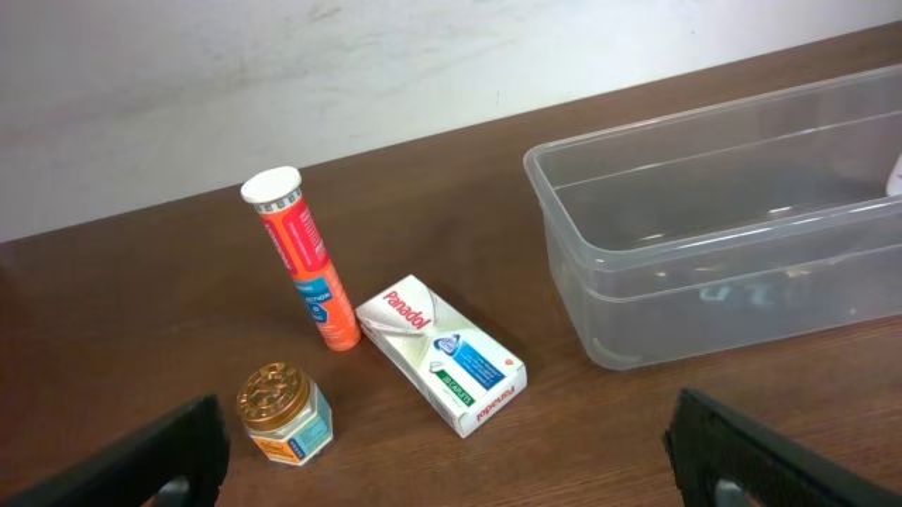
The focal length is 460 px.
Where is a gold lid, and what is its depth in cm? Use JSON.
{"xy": [283, 413], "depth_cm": 24.2}
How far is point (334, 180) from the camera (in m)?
0.55
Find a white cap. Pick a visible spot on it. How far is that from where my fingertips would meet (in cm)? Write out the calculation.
Where the fingertips would meet: pixel (447, 416), depth ≈ 9.5 cm
White cap: pixel (271, 185), depth ≈ 25.8 cm
Forward = object depth - fingertip depth = 25.8 - 9.5 = 16.3 cm
Right of the fingertips ≈ -10.1 cm
Down from the fingertips ≈ -7.3 cm
Total distance = sqrt(forward^2 + right^2 + down^2) = sqrt(16.3^2 + (-10.1)^2 + (-7.3)^2) = 20.5 cm
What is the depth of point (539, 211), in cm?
42.4
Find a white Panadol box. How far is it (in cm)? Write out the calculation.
Pixel: (440, 354)
Edge pixels: (409, 377), (470, 321)
Size in the image = sqrt((470 - 409)^2 + (377 - 321)^2) = 83 px
Physical size ≈ 5.2 cm
Distance = focal length * physical size / size in the image = 460 * 5.2 / 83 = 28.8 cm
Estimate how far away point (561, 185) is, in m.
0.31
